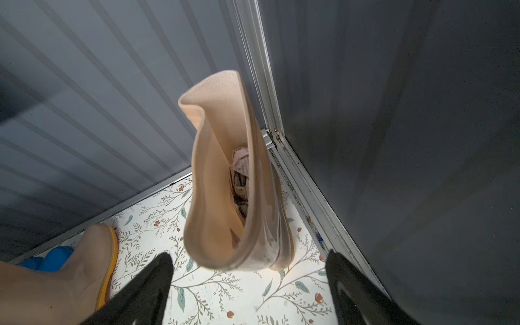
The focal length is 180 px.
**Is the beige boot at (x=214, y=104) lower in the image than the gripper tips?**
No.

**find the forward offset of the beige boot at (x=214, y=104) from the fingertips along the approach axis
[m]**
I'd say 0.118 m.

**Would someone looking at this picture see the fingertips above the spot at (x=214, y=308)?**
Yes.

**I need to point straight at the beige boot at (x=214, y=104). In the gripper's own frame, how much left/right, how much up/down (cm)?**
Move 3.8 cm to the left and 5.3 cm up.

